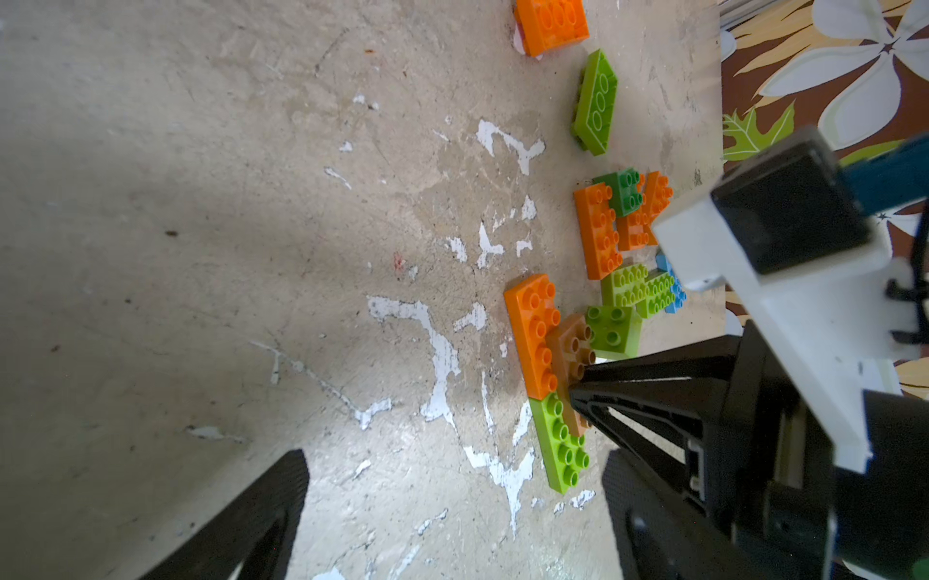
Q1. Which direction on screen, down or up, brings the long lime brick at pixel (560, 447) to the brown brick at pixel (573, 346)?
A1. up

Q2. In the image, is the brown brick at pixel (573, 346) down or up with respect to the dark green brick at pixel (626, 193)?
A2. down

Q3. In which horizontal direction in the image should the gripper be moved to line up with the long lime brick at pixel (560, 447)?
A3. right

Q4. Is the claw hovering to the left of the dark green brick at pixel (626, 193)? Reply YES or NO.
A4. YES

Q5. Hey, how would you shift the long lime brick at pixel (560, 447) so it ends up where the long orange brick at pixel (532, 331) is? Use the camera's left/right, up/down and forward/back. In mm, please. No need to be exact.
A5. 22 mm to the left, 71 mm up, 20 mm back

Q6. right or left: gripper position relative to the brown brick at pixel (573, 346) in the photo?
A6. left

